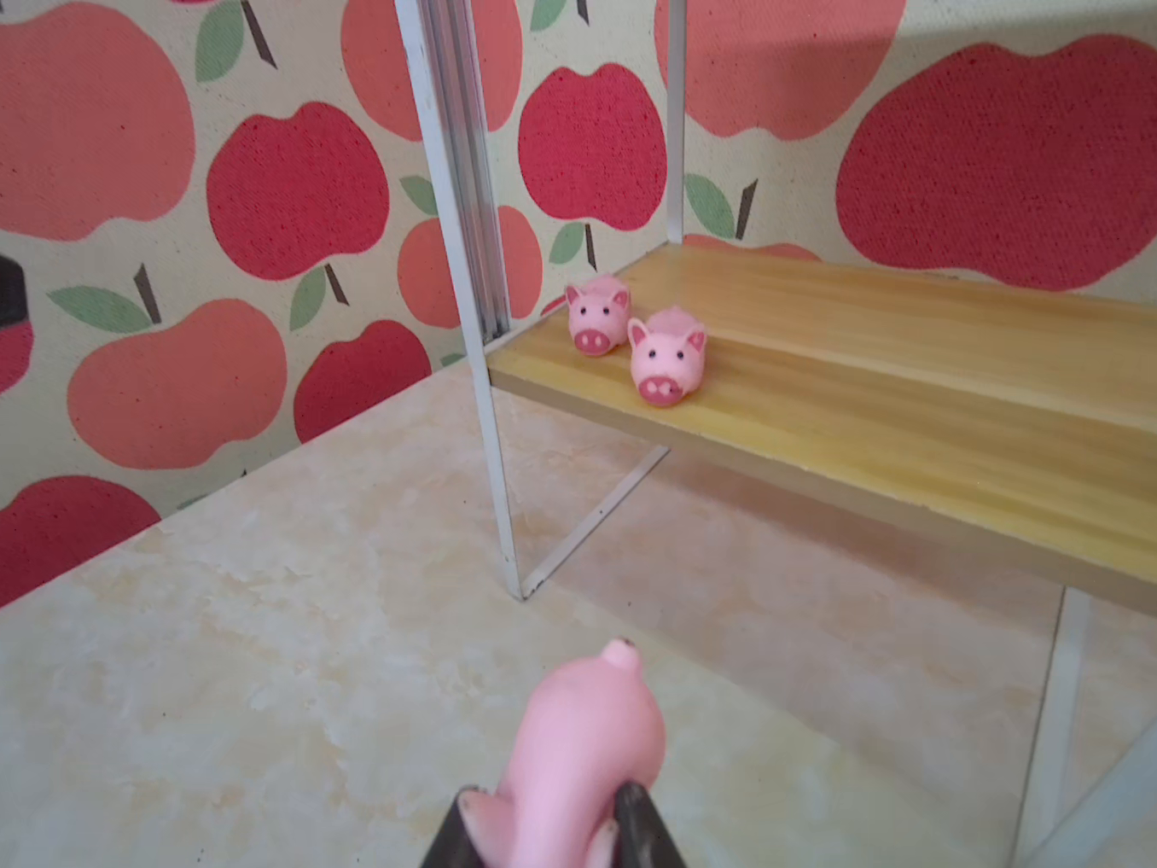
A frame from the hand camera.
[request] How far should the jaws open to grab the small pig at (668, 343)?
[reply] 3.0 cm
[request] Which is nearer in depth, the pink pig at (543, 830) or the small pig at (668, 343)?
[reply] The pink pig
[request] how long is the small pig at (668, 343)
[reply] 4.3 cm
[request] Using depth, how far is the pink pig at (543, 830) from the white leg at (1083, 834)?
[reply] 24.1 cm
